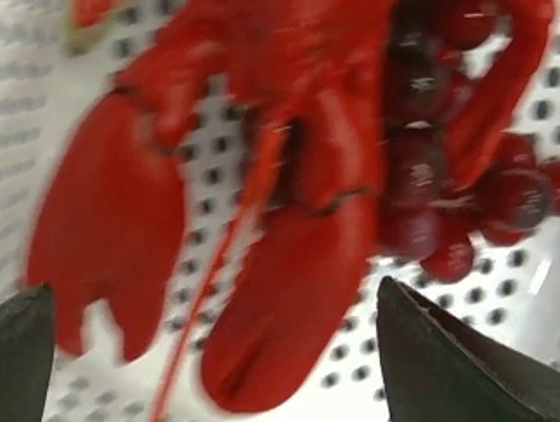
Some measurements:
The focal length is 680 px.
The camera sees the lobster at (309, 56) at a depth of 16.1 cm.
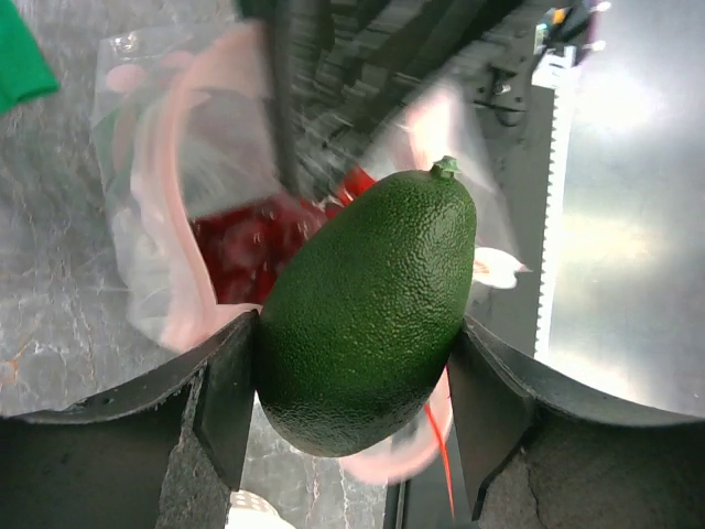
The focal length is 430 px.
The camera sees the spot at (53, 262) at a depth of 31.5 cm.
